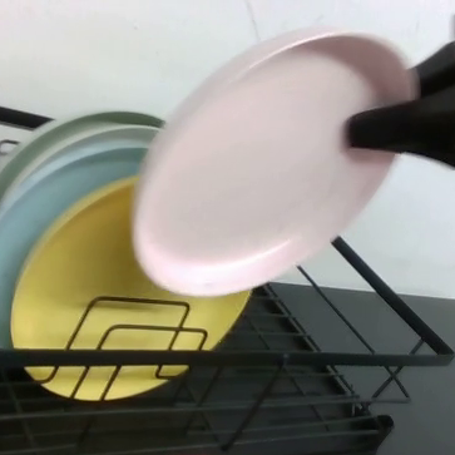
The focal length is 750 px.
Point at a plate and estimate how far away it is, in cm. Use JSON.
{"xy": [253, 181], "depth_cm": 47.6}
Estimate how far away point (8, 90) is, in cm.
65.0
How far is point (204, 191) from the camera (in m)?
0.460
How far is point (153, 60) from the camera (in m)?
0.701
